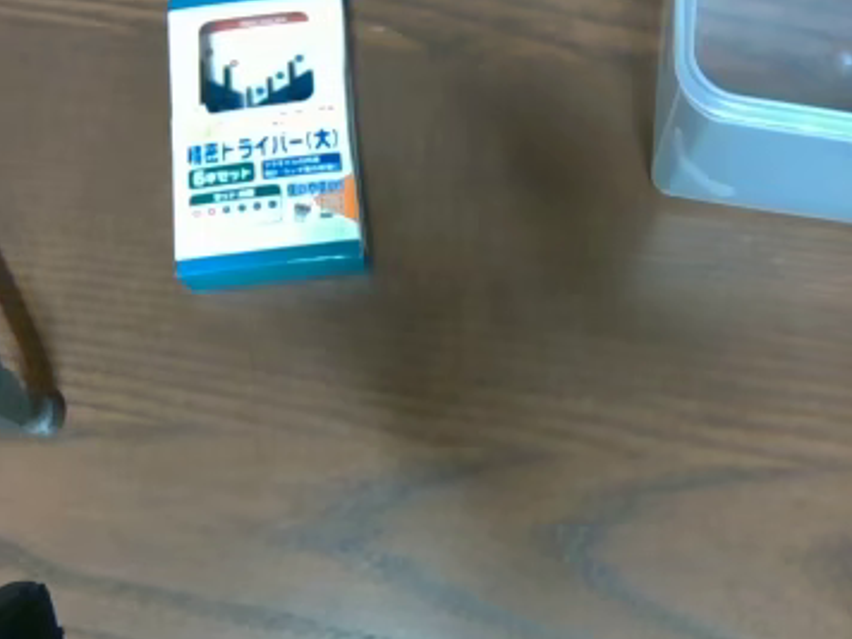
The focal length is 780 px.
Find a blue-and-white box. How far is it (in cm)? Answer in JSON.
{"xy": [264, 116], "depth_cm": 32.6}
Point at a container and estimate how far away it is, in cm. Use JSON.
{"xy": [838, 8], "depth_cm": 36.4}
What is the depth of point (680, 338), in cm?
32.8
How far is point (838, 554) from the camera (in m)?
0.308
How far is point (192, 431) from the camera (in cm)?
31.8
